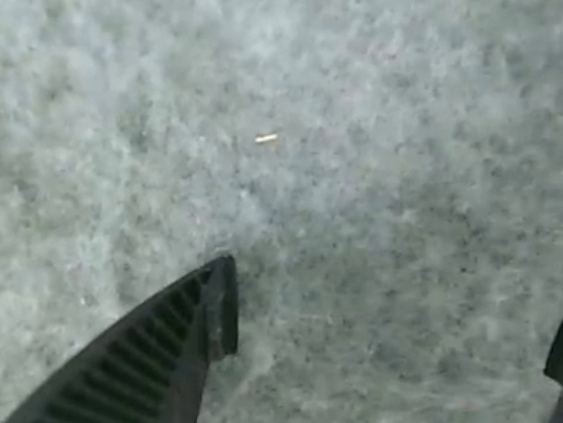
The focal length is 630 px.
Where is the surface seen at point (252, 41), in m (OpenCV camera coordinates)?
(-0.006, -0.032, 0.118)

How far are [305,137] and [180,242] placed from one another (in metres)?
0.031

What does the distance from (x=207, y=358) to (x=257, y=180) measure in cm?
3.4

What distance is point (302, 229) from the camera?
12.4 centimetres

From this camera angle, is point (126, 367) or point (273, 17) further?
point (273, 17)

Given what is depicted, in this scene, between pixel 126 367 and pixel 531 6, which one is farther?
pixel 531 6

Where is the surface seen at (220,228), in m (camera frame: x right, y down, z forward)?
(-0.012, 0.003, 0.122)

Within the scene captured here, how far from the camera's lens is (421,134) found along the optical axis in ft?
0.411

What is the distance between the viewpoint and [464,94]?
12.5 centimetres

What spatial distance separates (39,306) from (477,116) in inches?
3.63

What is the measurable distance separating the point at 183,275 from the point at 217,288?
0.014 meters

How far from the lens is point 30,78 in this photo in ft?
0.371

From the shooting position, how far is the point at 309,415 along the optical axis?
130 millimetres

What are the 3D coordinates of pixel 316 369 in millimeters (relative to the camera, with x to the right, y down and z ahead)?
(7, 32, 129)

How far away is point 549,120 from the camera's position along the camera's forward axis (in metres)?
0.129

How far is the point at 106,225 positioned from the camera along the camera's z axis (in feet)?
0.389

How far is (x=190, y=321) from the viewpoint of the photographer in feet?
0.349

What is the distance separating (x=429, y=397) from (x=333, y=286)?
0.105 ft

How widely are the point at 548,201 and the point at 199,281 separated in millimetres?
74

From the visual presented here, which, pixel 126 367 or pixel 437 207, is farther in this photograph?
pixel 437 207

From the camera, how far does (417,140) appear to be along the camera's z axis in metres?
0.125
